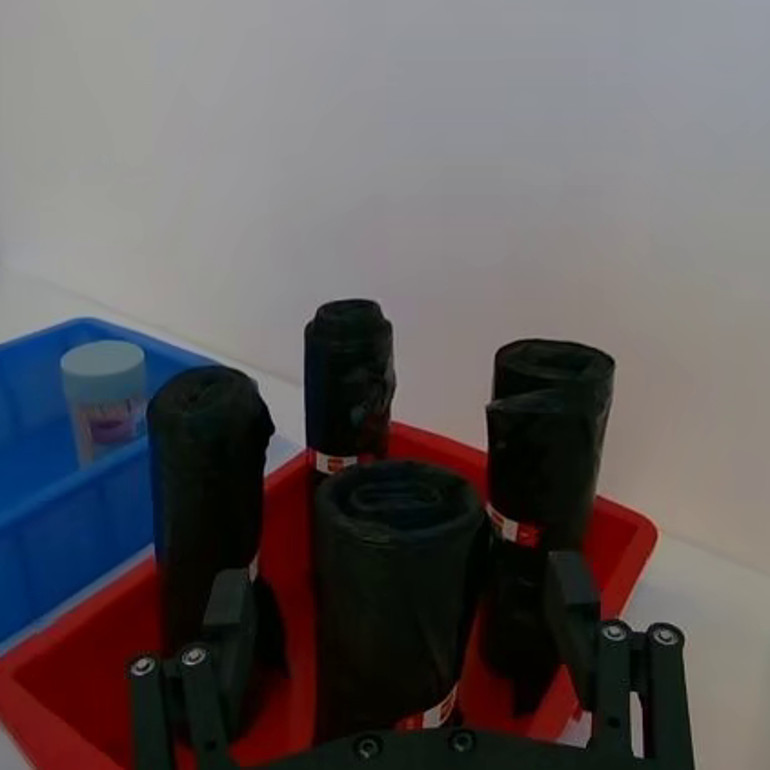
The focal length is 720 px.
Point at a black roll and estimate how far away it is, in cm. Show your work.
Location: (399, 526)
Edges: (317, 601), (475, 598)
Apparent span = sqrt((475 - 317)^2 + (601 - 598)^2) = 158 px
Real span ≈ 4.6 cm
Distance = focal length * real span / apparent span = 720 * 4.6 / 158 = 21.0 cm
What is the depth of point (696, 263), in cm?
38.4
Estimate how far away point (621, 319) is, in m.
0.42
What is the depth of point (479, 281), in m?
0.47
